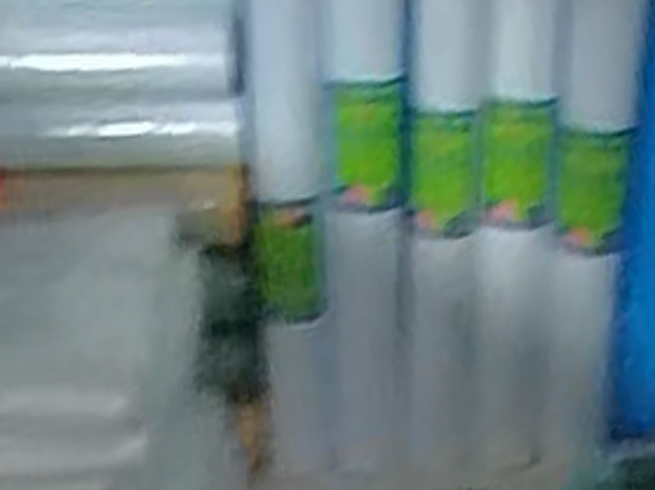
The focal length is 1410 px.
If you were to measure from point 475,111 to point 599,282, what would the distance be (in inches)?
6.71

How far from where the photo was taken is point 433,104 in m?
1.067

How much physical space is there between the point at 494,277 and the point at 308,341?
5.95 inches

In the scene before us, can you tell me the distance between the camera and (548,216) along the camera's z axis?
3.528 feet

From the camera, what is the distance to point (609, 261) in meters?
1.079

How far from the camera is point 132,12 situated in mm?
977

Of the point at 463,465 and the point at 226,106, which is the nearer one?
the point at 226,106

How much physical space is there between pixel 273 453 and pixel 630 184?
0.351 m

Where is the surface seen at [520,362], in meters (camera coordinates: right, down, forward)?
(0.154, 0.094, 1.117)

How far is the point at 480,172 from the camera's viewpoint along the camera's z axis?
41.68 inches

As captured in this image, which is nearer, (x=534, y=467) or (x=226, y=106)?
(x=226, y=106)

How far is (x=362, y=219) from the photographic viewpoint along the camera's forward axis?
1.044m

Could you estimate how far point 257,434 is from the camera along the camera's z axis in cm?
111.7

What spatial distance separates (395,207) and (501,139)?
95 mm

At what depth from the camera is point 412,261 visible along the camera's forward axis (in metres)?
1.068

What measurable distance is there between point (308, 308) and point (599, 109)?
26.7cm

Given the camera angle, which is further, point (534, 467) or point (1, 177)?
point (534, 467)

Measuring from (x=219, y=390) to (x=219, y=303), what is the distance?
82mm

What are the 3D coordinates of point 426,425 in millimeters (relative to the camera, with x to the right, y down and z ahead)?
(79, 144, 1124)

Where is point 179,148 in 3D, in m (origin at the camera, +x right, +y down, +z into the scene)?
(-0.108, -0.071, 1.050)

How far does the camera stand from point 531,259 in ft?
3.551
